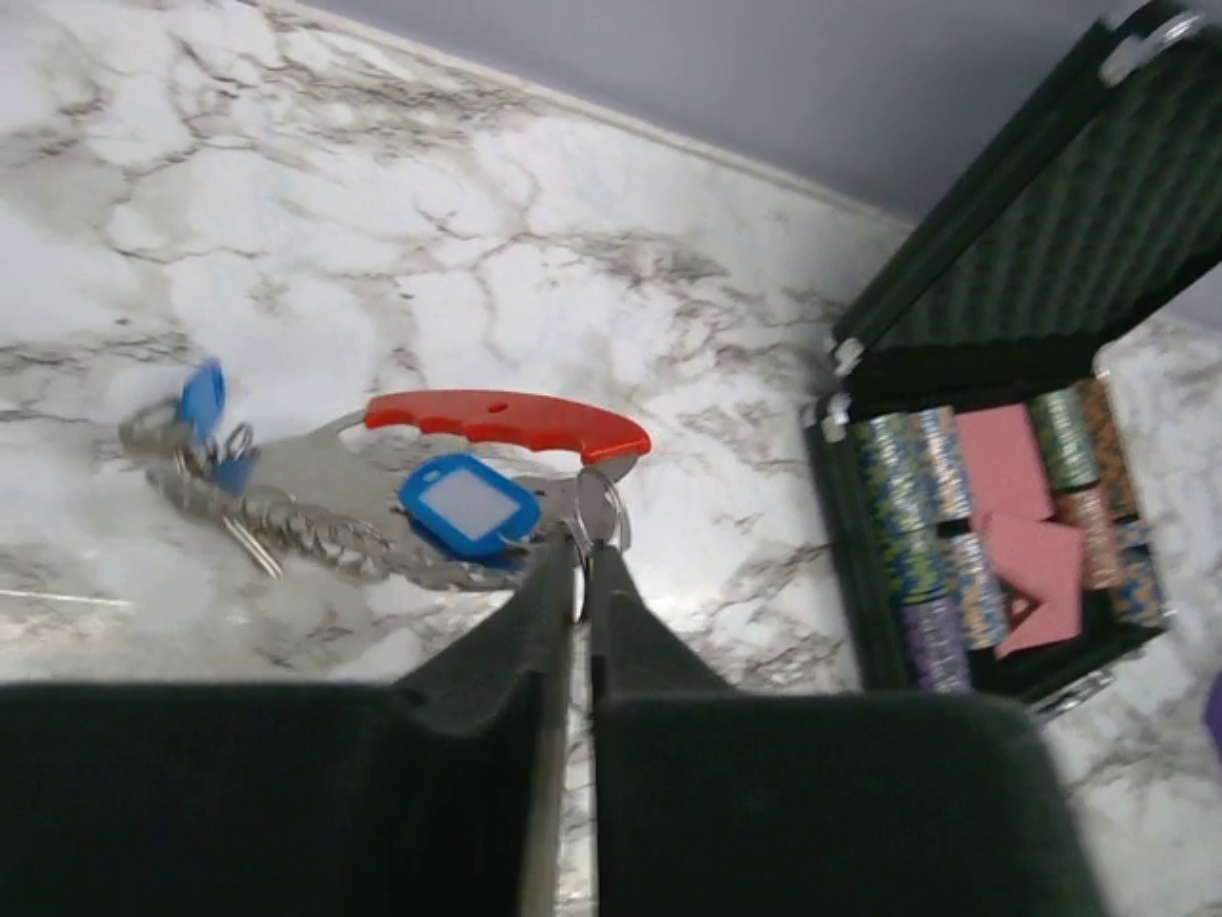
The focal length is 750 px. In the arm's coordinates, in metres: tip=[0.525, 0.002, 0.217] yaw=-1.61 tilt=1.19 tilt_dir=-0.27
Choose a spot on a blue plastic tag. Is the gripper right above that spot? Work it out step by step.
Blue plastic tag: at (201, 402)
Going straight down, the gripper lands at: (371, 613)
Gap right in the picture ≈ -0.073 m
Gap up in the picture ≈ 0.078 m
Picture right, in the arm's axes = (cos(yaw), sin(yaw)) = (cos(-1.61), sin(-1.61)) = (-0.039, -0.999)
Picture up, in the arm's axes = (-sin(yaw), cos(yaw)) = (0.999, -0.039)
Move = gap right × picture right + gap up × picture up = -0.073 × (-0.039, -0.999) + 0.078 × (0.999, -0.039) = (0.081, 0.070) m
Goal = tip + move = (0.525, 0.002) + (0.081, 0.070) = (0.606, 0.072) m
Distance to move = √(0.081² + 0.070²) = 0.107 m
Lined up (within 0.02 m)? 0.107 ≥ 0.02, so no
